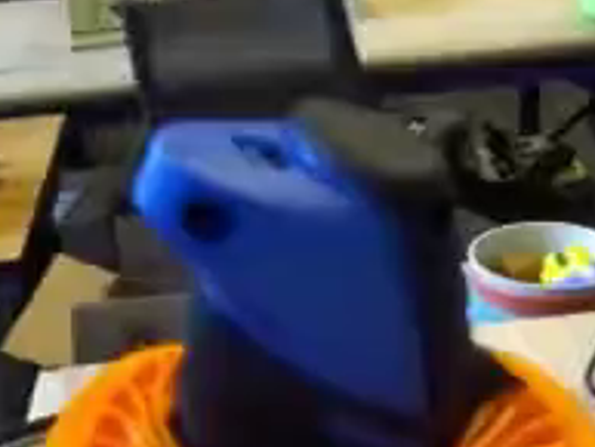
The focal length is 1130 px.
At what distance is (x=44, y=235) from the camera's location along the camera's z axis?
1.429m

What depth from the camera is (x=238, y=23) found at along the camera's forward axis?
63.09 inches

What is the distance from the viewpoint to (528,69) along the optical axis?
6.659 feet

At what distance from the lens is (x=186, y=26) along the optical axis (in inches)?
62.95

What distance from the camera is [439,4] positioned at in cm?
227.2
